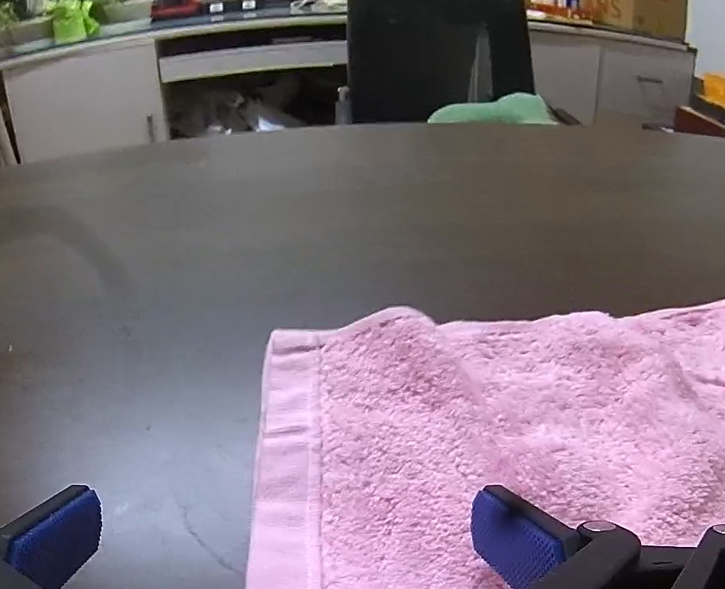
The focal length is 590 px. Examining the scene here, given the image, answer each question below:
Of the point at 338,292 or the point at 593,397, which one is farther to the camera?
the point at 338,292

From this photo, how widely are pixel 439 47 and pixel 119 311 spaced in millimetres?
1256

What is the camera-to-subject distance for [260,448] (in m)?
0.197

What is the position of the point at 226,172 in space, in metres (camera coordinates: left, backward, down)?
(0.109, -0.467, -0.101)

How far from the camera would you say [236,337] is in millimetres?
263

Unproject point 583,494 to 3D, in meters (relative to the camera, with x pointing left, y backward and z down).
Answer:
(-0.071, -0.169, 0.061)

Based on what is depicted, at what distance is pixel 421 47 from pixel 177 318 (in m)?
1.238

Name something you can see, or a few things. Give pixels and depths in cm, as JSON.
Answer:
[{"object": "pink towel", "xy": [552, 433], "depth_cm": 19.2}, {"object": "dark wooden table", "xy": [196, 258], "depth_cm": 33.2}, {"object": "black office chair", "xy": [441, 52], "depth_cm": 134.0}]

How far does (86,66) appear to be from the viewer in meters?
1.316

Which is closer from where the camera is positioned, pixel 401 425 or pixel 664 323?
pixel 401 425

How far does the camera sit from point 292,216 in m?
0.385

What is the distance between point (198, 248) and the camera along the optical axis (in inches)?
13.51

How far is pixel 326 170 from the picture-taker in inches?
18.48

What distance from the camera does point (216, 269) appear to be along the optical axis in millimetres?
321

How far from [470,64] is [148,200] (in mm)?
1145

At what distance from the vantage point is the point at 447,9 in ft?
4.280

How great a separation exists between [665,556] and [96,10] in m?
1.707

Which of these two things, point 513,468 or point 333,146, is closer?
point 513,468
